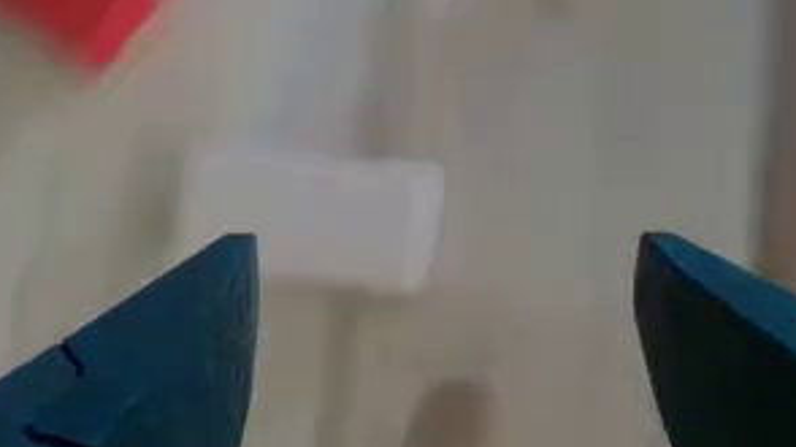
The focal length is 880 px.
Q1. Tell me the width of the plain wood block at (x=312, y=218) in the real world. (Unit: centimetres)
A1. Close to 3.2 centimetres.

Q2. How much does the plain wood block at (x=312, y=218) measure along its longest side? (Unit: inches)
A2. I make the plain wood block at (x=312, y=218) about 2.5 inches.

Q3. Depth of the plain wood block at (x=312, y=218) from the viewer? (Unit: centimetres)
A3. Depth: 21.0 centimetres.

